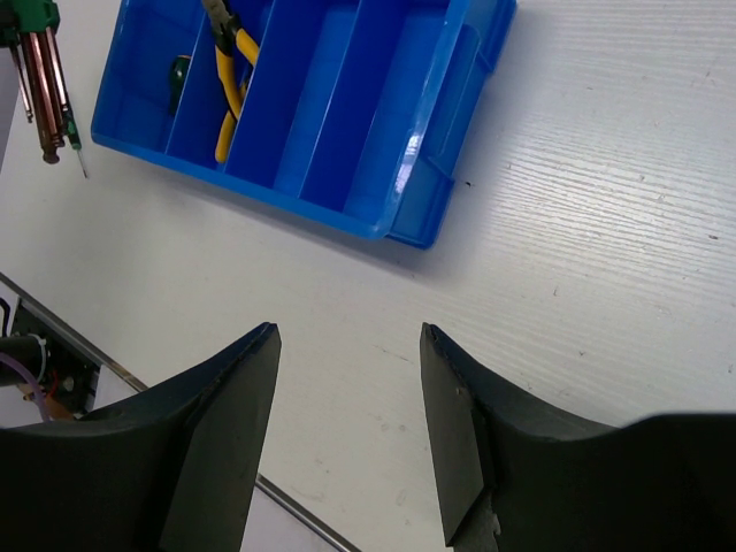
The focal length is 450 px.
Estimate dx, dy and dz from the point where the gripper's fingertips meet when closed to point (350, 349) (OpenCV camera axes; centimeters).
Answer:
(-0.9, 3.7, 22.0)

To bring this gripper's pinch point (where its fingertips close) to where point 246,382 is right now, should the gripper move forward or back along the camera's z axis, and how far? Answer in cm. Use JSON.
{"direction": "back", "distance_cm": 4.0}

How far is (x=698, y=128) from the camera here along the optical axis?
0.847 feet

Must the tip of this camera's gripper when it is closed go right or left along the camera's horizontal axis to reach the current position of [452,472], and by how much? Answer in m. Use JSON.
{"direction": "right", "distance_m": 0.025}

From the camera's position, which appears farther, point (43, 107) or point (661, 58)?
point (43, 107)

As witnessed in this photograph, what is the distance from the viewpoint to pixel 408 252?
34.8 centimetres

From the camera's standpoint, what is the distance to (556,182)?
0.973 feet

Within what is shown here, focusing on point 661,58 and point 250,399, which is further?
point 661,58

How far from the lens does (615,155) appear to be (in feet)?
0.917

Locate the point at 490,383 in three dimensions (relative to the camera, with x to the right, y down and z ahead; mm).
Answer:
(26, 21, 95)

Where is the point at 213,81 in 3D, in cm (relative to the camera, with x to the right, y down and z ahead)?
(-14.4, -18.7, 41.5)

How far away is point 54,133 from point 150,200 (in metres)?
0.160

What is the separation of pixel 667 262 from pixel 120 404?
0.288 m

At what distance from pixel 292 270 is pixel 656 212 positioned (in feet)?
0.911

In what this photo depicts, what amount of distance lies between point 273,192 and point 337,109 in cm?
8.1

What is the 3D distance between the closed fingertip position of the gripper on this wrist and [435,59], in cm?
18.4

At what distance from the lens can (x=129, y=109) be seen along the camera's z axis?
442 millimetres

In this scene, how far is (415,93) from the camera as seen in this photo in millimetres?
348

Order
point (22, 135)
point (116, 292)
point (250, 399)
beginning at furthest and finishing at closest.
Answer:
point (22, 135)
point (116, 292)
point (250, 399)

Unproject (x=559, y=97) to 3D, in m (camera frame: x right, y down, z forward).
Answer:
(0.127, -0.124, 0.298)

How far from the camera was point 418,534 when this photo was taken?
1.089 feet

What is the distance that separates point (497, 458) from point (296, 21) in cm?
39.8

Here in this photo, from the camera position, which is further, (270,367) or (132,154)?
(132,154)

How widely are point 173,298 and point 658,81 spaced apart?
46.4 cm

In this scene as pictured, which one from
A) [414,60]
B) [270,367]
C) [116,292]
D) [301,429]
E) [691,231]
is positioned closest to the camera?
[270,367]

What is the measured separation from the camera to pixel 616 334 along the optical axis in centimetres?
27.4

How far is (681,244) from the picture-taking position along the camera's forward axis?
260 mm
